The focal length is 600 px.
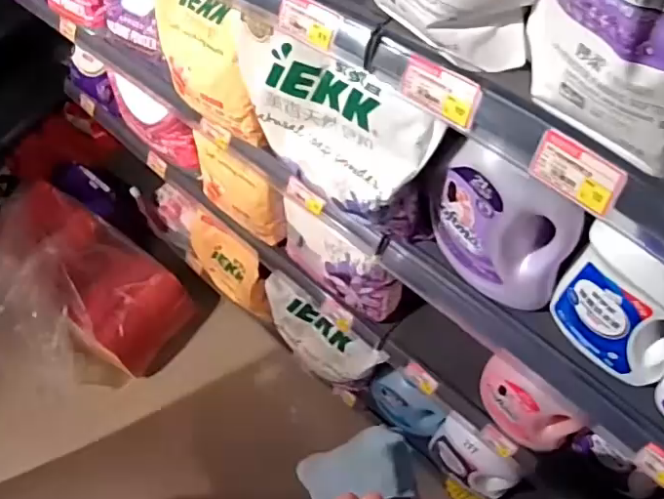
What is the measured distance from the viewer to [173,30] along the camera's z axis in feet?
2.649

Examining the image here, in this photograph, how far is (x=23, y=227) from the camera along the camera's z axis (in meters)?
1.560

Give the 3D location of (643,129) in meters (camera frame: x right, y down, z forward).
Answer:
(0.223, -0.072, 0.375)

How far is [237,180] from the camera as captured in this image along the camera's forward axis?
3.680 ft

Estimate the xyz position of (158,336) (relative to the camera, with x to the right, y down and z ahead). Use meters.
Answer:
(-0.483, 0.255, 1.647)

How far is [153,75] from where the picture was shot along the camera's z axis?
96.5cm

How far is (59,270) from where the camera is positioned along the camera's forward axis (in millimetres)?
1550

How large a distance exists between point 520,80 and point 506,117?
3.2cm

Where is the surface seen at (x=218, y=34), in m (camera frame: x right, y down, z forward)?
(-0.147, -0.287, 0.758)

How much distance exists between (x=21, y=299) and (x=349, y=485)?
130.9 cm

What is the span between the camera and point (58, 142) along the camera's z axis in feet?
6.600

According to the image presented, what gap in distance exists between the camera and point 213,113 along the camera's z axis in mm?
858

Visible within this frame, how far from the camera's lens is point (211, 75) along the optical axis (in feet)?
2.620

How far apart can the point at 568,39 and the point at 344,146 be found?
0.347 metres

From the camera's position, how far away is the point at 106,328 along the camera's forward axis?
1573 millimetres
